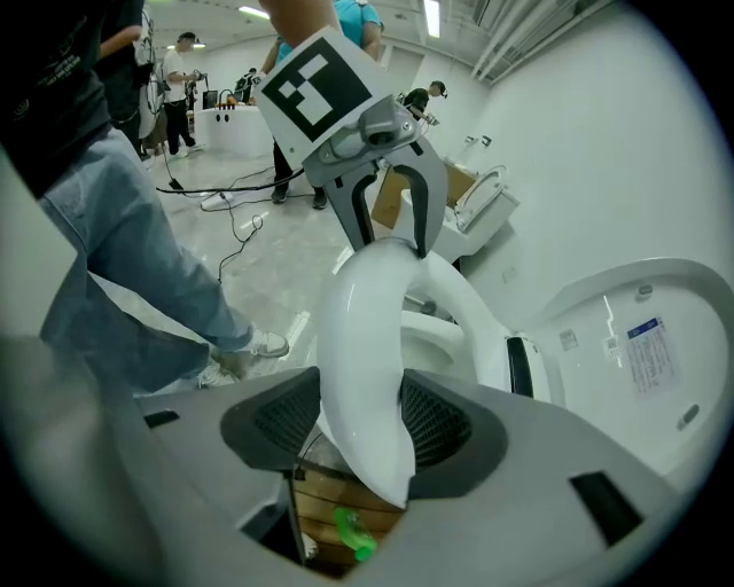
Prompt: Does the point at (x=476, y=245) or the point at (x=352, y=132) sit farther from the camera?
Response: The point at (x=476, y=245).

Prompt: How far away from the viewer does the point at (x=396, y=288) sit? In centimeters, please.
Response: 14.2 cm.

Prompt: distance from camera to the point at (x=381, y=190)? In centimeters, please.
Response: 124.7 cm.

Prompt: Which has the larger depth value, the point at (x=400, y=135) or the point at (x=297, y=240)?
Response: The point at (x=297, y=240).

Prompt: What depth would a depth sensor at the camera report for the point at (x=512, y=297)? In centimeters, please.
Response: 64.5 cm.

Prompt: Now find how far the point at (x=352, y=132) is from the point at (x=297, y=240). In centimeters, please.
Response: 102.4 cm.

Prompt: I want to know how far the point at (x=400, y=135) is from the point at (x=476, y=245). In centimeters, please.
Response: 105.5 cm.

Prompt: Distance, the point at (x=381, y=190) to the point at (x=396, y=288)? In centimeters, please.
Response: 134.2 cm.

